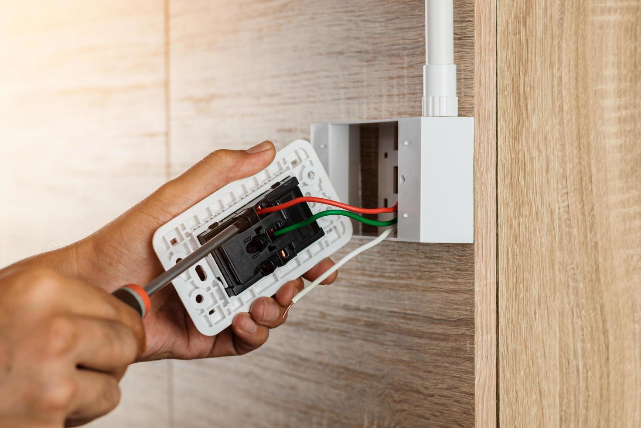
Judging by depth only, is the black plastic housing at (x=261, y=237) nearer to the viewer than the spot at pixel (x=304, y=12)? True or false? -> True
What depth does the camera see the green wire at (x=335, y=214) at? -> Approximately 58.3 cm
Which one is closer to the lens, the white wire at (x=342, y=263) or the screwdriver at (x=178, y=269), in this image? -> The screwdriver
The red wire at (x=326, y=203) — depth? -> Approximately 58.5 cm
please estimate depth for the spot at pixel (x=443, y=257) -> Approximately 58.9 cm
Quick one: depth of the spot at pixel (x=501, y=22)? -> Approximately 56.6 cm
